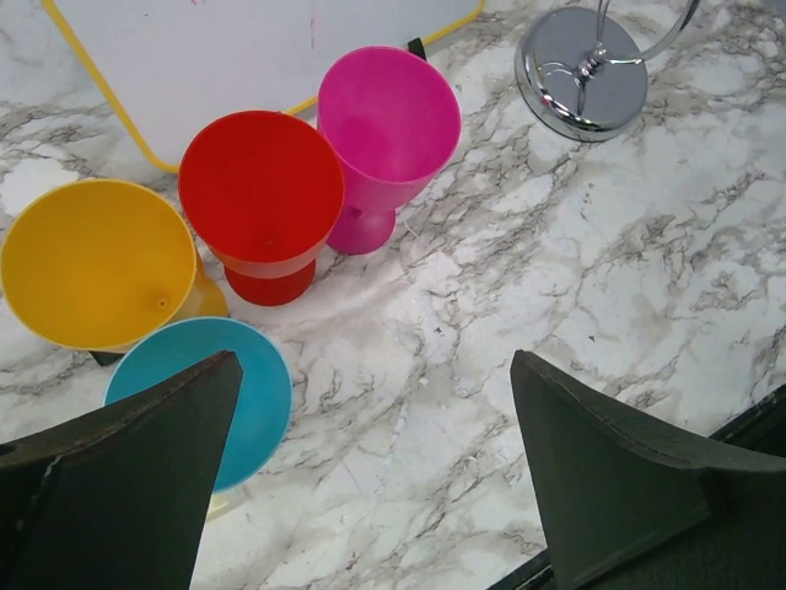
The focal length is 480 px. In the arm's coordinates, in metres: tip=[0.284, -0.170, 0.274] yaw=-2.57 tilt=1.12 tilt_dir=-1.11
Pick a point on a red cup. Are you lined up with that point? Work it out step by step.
Red cup: at (260, 197)
Spot straight below the gripper: (317, 394)
Error right in the picture ≈ -0.048 m
Error up in the picture ≈ 0.121 m
Picture right, in the arm's axes = (cos(yaw), sin(yaw)) = (cos(-2.57), sin(-2.57)) = (-0.841, -0.541)
Picture up, in the arm's axes = (-sin(yaw), cos(yaw)) = (0.541, -0.841)
Move = error right * picture right + error up * picture up = -0.048 * (-0.841, -0.541) + 0.121 * (0.541, -0.841) = (0.106, -0.076) m
Goal = tip + move = (0.284, -0.170) + (0.106, -0.076) = (0.390, -0.246) m
Distance to move = sqrt(0.106^2 + (-0.076)^2) = 0.130 m
Lined up (within 0.02 m)? 0.130 >= 0.02, so no
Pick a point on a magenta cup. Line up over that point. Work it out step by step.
Magenta cup: at (387, 123)
Spot straight below the gripper: (317, 394)
Error right in the picture ≈ 0.033 m
Error up in the picture ≈ 0.179 m
Picture right, in the arm's axes = (cos(yaw), sin(yaw)) = (cos(-2.57), sin(-2.57)) = (-0.841, -0.541)
Picture up, in the arm's axes = (-sin(yaw), cos(yaw)) = (0.541, -0.841)
Move = error right * picture right + error up * picture up = 0.033 * (-0.841, -0.541) + 0.179 * (0.541, -0.841) = (0.069, -0.168) m
Goal = tip + move = (0.284, -0.170) + (0.069, -0.168) = (0.353, -0.338) m
Distance to move = sqrt(0.069^2 + (-0.168)^2) = 0.182 m
Lined up to begin with (within 0.02 m)? 0.182 >= 0.02, so no
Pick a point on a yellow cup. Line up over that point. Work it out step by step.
Yellow cup: at (92, 264)
Spot straight below the gripper: (317, 394)
Error right in the picture ≈ -0.136 m
Error up in the picture ≈ 0.065 m
Picture right, in the arm's axes = (cos(yaw), sin(yaw)) = (cos(-2.57), sin(-2.57)) = (-0.841, -0.541)
Picture up, in the arm's axes = (-sin(yaw), cos(yaw)) = (0.541, -0.841)
Move = error right * picture right + error up * picture up = -0.136 * (-0.841, -0.541) + 0.065 * (0.541, -0.841) = (0.150, 0.019) m
Goal = tip + move = (0.284, -0.170) + (0.150, 0.019) = (0.434, -0.151) m
Distance to move = sqrt(0.150^2 + 0.019^2) = 0.151 m
Lined up to begin with (within 0.02 m)? 0.151 >= 0.02, so no
